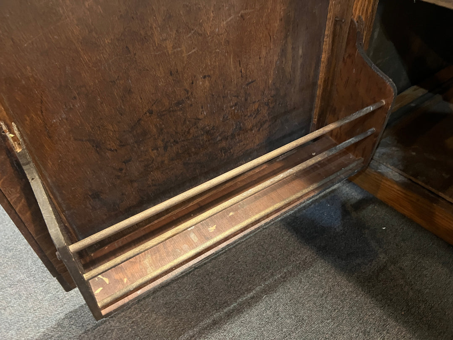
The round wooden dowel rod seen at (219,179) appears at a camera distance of 48.7 centimeters.
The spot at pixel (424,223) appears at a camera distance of 68.4 centimeters.
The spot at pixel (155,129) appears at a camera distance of 51.8 centimeters.
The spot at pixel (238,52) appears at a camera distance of 52.4 centimeters.
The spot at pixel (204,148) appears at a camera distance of 58.7 centimeters.
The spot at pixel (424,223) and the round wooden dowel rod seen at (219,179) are 40.4 centimeters apart.
